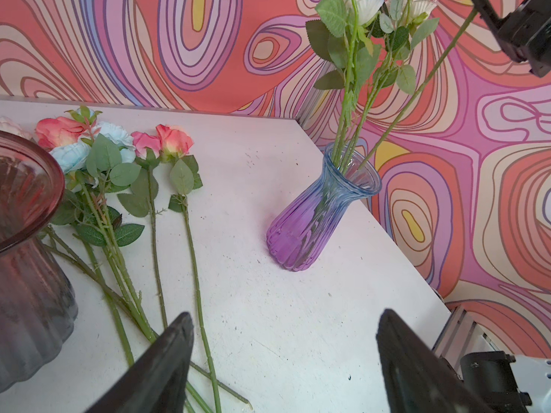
Prompt: Pushing it away from the image centre, which direction does the green stem located at (185, 210) go: right or left?
Response: left

Prompt: With col = int(2 * x / width), which index would the green stem located at (185, 210) get, column 0 or column 1?
Response: column 0

